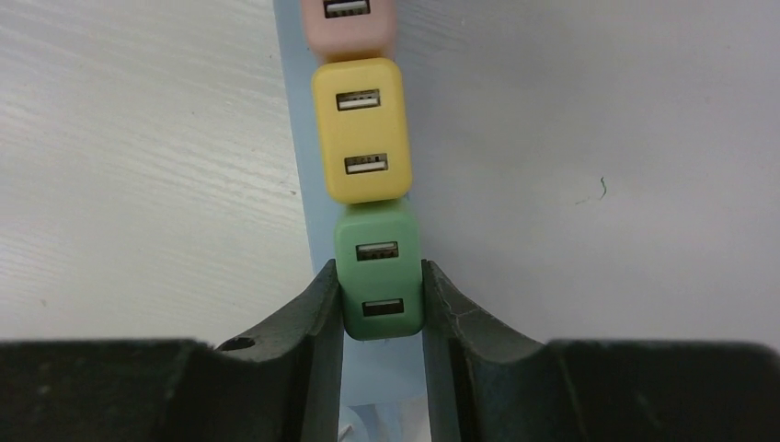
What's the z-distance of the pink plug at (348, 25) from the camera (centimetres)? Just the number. 10.7
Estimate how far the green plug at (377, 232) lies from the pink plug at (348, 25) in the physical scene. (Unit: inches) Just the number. 2.3
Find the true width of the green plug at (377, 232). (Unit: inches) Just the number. 1.0
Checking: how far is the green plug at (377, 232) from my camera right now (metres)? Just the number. 0.119
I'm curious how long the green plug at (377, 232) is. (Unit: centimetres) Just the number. 4.2
